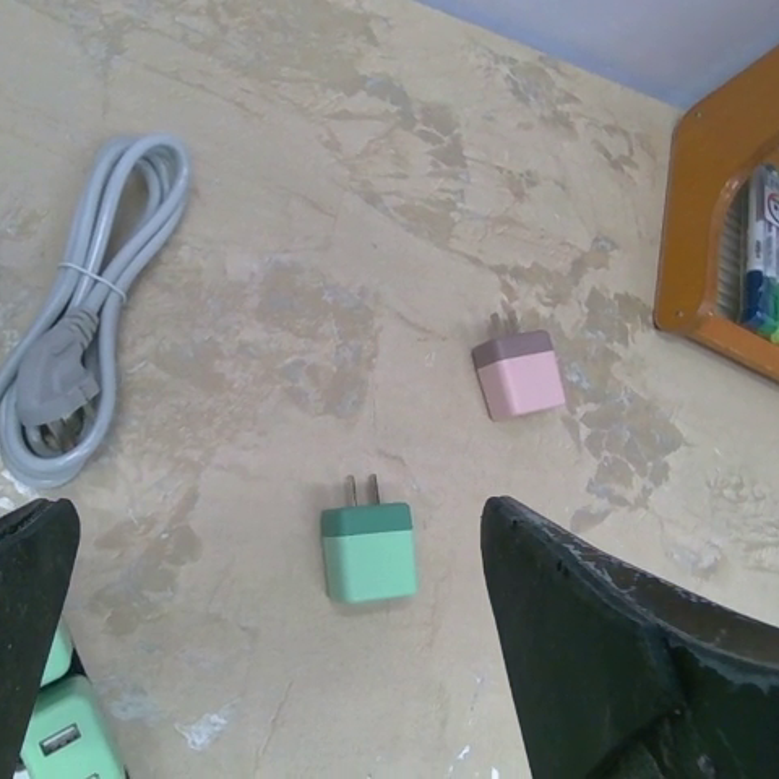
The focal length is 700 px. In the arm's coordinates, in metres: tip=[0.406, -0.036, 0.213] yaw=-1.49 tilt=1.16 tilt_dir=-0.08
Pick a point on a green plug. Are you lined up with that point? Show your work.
Green plug: pixel (365, 531)
Spot straight below the gripper: (151, 566)
Error right in the picture ≈ 0.098 m
Error up in the picture ≈ 0.017 m
Picture right, in the arm's axes = (cos(yaw), sin(yaw)) = (cos(-1.49), sin(-1.49)) = (0.081, -0.997)
Picture up, in the arm's axes = (-sin(yaw), cos(yaw)) = (0.997, 0.081)
Move = error right * picture right + error up * picture up = 0.098 * (0.081, -0.997) + 0.017 * (0.997, 0.081) = (0.025, -0.096) m
New position = tip + move = (0.406, -0.036) + (0.025, -0.096) = (0.431, -0.132) m
Distance to move = sqrt(0.025^2 + (-0.096)^2) = 0.099 m
Lined up (within 0.02 m)? 0.099 >= 0.02, so no
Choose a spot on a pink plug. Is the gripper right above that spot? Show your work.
Pink plug: pixel (515, 357)
Spot straight below the gripper: (151, 566)
Error right in the picture ≈ 0.190 m
Error up in the picture ≈ 0.117 m
Picture right, in the arm's axes = (cos(yaw), sin(yaw)) = (cos(-1.49), sin(-1.49)) = (0.081, -0.997)
Picture up, in the arm's axes = (-sin(yaw), cos(yaw)) = (0.997, 0.081)
Move = error right * picture right + error up * picture up = 0.190 * (0.081, -0.997) + 0.117 * (0.997, 0.081) = (0.132, -0.180) m
New position = tip + move = (0.406, -0.036) + (0.132, -0.180) = (0.538, -0.216) m
Distance to move = sqrt(0.132^2 + (-0.180)^2) = 0.223 m
Lined up (within 0.02 m)? 0.223 >= 0.02, so no
